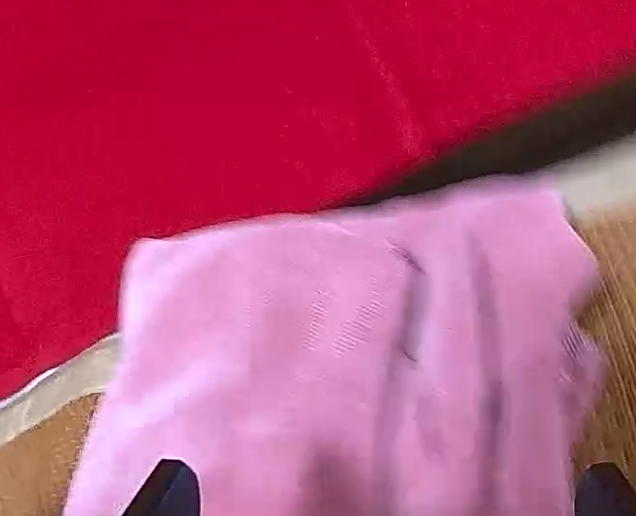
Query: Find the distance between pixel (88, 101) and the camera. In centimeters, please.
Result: 41.5 cm or so.
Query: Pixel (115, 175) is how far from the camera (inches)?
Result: Its depth is about 16.3 in.
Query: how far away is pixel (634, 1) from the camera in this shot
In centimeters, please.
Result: I'd estimate 25.9 cm.
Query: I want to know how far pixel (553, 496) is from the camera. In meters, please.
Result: 0.154 m, roughly.
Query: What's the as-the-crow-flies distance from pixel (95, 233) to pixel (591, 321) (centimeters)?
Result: It's about 36.5 cm.
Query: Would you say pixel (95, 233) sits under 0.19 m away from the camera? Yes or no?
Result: no
